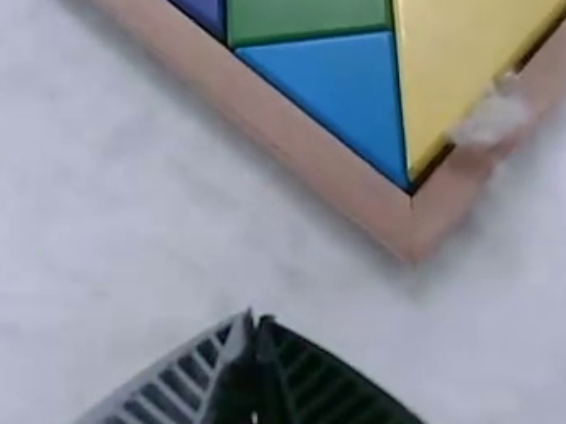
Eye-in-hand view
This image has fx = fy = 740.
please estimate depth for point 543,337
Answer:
0.144 metres
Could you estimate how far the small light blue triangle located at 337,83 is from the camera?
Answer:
0.155 metres
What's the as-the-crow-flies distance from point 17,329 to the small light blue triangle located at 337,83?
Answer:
0.090 metres
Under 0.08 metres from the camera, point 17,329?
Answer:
Nope
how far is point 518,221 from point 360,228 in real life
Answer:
0.032 metres
